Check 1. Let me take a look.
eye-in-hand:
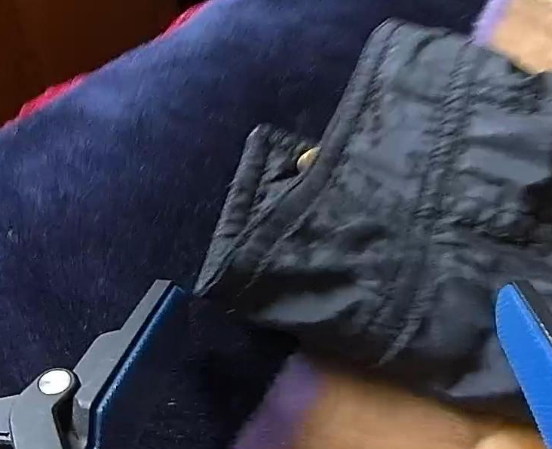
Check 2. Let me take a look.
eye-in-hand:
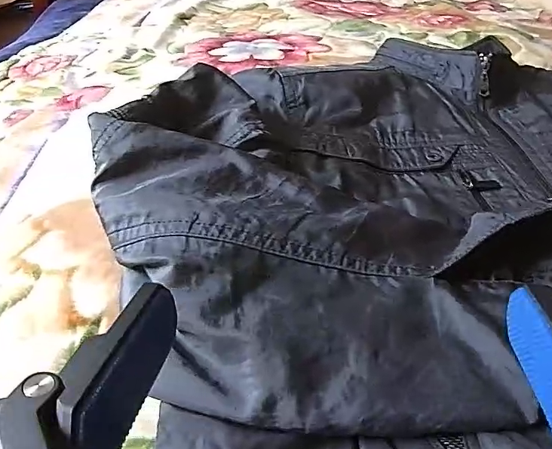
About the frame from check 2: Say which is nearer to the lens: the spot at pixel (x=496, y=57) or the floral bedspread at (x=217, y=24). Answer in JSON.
{"answer": "spot at pixel (x=496, y=57)"}
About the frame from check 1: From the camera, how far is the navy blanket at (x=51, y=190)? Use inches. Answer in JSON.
{"answer_in": 5.2}
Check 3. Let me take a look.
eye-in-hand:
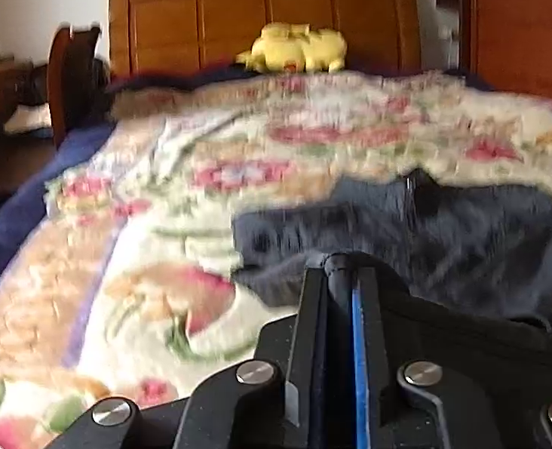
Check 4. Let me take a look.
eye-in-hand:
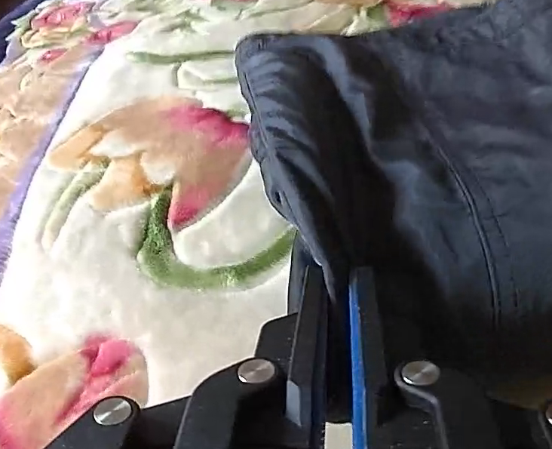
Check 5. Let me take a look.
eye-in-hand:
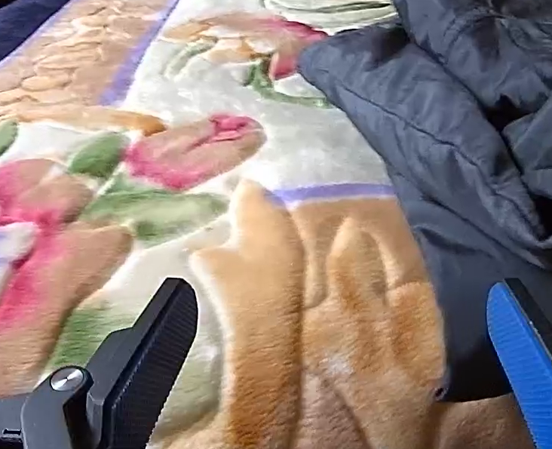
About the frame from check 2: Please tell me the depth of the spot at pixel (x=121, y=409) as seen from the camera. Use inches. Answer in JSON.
{"answer_in": 3.3}
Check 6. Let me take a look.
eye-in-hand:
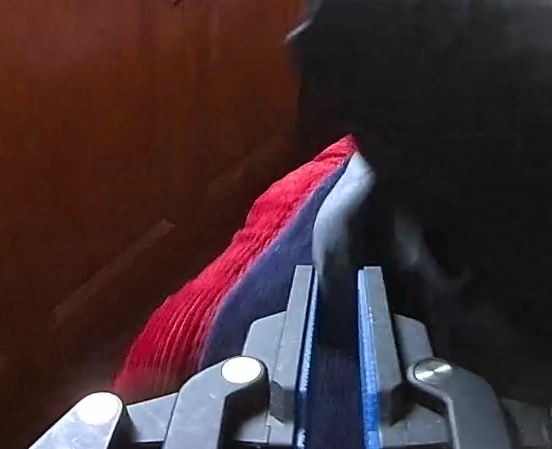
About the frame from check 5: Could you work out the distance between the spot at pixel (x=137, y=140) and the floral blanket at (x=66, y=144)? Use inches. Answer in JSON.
{"answer_in": 1.9}
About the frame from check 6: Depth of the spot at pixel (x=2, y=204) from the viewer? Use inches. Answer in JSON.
{"answer_in": 21.7}
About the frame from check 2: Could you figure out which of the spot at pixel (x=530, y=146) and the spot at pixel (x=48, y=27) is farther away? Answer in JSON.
{"answer": "spot at pixel (x=48, y=27)"}
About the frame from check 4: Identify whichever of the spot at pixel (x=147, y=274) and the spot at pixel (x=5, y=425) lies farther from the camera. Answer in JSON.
{"answer": "spot at pixel (x=147, y=274)"}
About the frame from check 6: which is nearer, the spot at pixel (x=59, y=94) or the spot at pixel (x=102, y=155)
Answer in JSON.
{"answer": "spot at pixel (x=59, y=94)"}
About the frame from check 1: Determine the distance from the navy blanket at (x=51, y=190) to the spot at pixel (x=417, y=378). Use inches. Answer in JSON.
{"answer_in": 4.7}
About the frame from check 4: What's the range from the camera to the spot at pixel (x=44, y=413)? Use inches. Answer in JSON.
{"answer_in": 7.0}
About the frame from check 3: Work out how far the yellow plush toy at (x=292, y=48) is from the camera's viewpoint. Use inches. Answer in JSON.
{"answer_in": 71.3}
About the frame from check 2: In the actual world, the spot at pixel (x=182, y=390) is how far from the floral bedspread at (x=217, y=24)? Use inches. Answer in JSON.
{"answer_in": 26.4}
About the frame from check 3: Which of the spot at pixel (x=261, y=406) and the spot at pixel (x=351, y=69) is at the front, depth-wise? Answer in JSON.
{"answer": "spot at pixel (x=261, y=406)"}
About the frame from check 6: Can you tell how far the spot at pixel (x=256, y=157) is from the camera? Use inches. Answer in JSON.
{"answer_in": 39.8}
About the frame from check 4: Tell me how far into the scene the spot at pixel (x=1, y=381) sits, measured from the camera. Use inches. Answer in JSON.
{"answer_in": 7.5}
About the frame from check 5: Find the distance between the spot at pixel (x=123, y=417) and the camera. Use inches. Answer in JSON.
{"answer_in": 2.9}
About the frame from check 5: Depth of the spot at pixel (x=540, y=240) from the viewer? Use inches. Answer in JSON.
{"answer_in": 4.7}
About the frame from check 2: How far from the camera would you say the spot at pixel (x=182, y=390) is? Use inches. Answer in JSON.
{"answer_in": 7.5}
